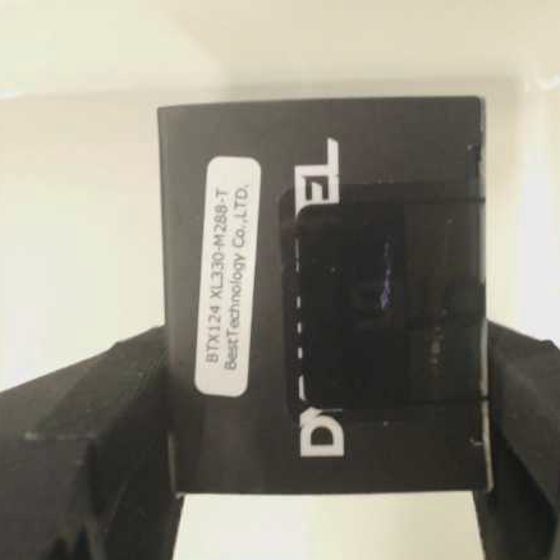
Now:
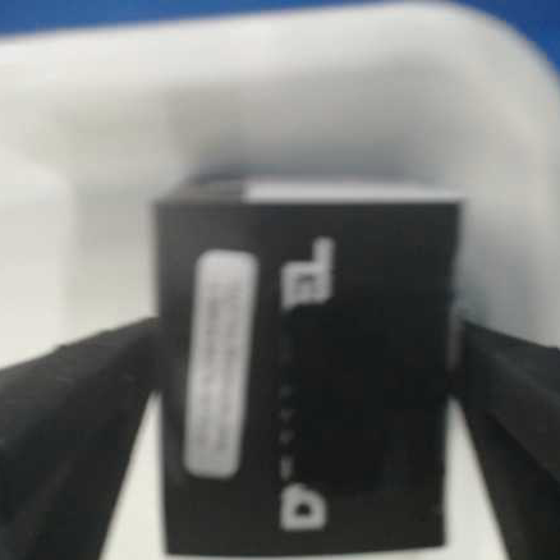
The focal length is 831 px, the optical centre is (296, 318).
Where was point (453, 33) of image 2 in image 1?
out of view
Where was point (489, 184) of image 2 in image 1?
out of view
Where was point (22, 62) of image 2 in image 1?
out of view
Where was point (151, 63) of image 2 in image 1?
out of view
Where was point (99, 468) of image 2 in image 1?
on the gripper
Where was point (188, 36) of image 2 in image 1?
out of view
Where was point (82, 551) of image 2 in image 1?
on the gripper
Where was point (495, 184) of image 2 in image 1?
out of view
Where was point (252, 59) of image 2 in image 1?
out of view
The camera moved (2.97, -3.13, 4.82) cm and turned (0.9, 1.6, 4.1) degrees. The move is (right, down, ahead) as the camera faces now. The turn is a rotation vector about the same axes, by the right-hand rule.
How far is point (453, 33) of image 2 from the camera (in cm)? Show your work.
In image 1: out of view, so can't triangulate
Estimated depth ≈ 14.5 cm
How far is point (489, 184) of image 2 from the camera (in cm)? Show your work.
In image 1: out of view, so can't triangulate
Estimated depth ≈ 16.1 cm
